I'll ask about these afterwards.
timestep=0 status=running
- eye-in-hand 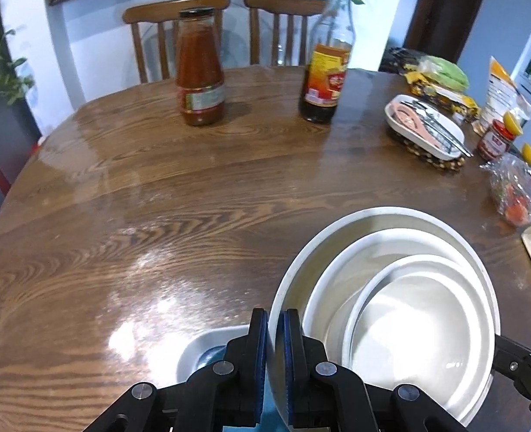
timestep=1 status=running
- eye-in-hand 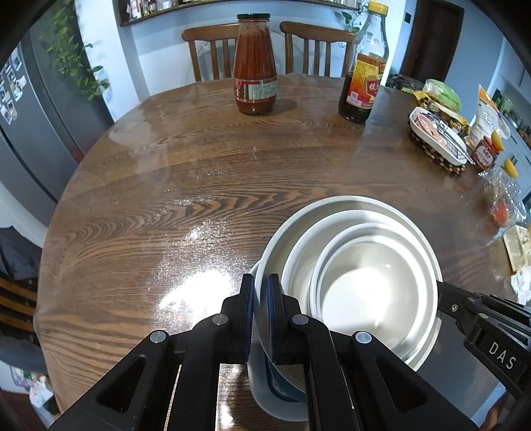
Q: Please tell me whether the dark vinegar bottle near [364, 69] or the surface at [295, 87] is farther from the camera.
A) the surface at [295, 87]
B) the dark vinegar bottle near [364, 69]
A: A
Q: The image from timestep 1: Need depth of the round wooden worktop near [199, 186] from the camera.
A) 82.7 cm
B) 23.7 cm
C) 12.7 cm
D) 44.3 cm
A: B
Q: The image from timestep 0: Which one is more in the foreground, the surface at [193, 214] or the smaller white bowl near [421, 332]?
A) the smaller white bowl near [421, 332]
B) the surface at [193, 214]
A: A
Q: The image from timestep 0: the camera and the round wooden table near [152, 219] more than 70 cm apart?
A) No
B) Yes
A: A
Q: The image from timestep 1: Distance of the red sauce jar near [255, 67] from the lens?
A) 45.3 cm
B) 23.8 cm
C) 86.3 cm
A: B
